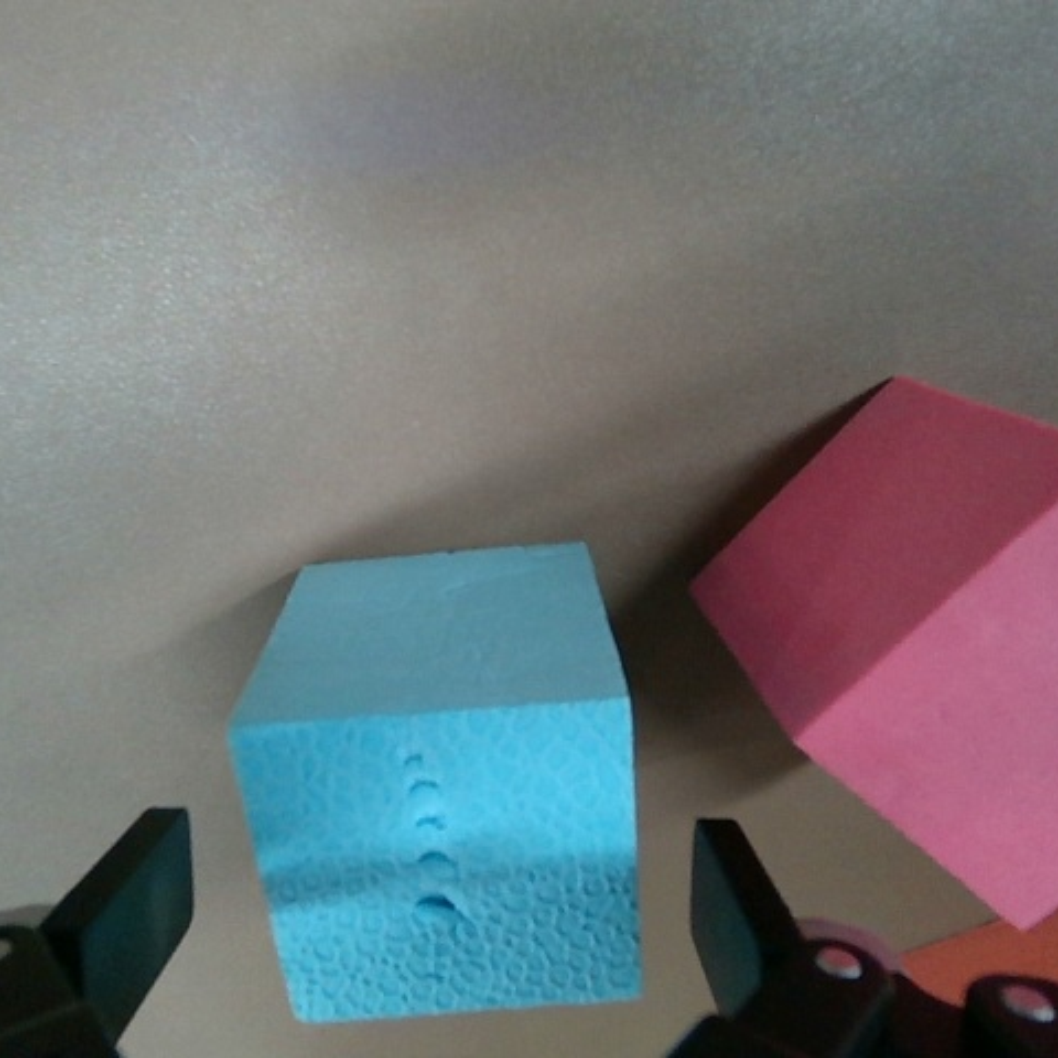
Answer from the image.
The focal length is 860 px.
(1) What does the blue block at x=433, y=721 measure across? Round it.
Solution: About 2 inches across.
